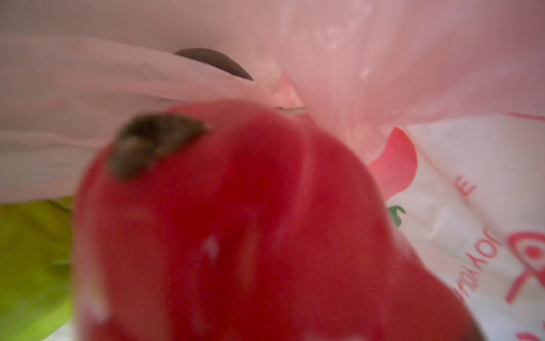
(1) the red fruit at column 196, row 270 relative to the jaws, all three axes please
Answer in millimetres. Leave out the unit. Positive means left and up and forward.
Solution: (+38, +2, +2)
